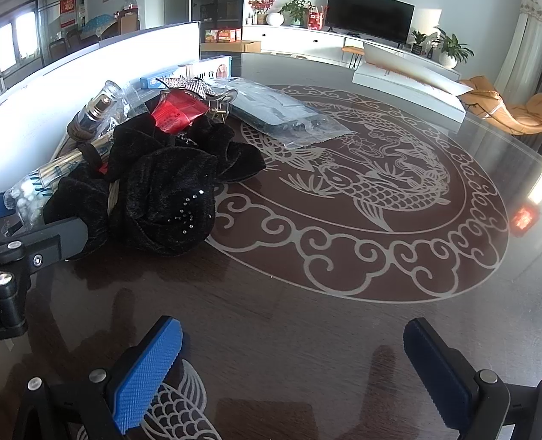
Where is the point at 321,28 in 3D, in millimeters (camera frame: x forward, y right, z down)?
(2292, 491, -2123)

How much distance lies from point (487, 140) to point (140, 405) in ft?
1.727

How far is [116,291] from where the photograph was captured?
0.127 metres

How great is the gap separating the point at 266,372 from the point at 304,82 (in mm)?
403

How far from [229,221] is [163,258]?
4.8 centimetres

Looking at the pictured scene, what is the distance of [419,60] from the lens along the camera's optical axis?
2017mm

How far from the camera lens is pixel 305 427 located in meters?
0.085

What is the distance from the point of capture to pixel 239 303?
0.127 m

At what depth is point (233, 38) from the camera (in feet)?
8.239

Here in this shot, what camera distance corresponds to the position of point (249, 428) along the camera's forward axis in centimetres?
8.5

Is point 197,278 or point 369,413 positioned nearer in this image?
point 369,413

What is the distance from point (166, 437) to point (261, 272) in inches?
3.88

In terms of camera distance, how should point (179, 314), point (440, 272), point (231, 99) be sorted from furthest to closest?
point (231, 99) → point (440, 272) → point (179, 314)

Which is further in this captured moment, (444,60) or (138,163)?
(444,60)

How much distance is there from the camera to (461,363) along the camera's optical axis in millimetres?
59

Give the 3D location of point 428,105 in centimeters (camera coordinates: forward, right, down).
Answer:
(36.4, 26.4, -20.5)

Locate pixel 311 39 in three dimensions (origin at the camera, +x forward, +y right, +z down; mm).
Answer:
(2364, 390, -1982)

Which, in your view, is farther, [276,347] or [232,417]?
[276,347]

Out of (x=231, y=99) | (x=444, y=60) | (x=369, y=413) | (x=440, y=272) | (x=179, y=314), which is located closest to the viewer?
(x=369, y=413)

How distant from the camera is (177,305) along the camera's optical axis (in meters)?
0.125

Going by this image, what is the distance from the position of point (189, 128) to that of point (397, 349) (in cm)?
18.1

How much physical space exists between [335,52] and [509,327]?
2953mm

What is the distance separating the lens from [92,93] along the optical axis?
0.773 feet
